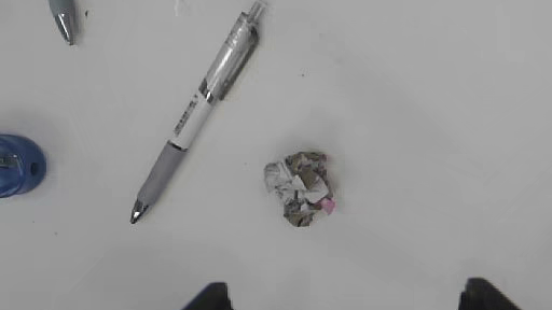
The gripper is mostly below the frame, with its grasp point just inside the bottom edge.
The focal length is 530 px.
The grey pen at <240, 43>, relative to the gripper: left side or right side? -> left
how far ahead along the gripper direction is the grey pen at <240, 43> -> 7.9 inches
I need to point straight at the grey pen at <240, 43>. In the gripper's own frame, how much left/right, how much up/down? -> left 2.0 inches, then up 0.9 inches
